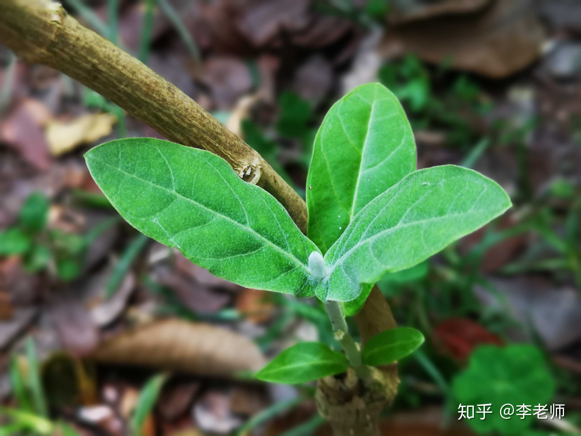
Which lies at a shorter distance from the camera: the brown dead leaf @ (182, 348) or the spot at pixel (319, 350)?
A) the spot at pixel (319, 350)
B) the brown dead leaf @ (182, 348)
A
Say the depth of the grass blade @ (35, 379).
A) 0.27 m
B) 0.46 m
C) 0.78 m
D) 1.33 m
B
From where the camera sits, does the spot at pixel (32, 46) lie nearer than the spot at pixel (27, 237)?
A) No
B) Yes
B
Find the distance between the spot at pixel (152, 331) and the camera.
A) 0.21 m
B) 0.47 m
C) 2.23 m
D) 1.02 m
B
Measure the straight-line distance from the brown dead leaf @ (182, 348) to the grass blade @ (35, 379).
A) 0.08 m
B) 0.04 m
A
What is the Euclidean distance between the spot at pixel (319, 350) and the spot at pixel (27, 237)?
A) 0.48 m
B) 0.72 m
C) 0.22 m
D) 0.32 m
D
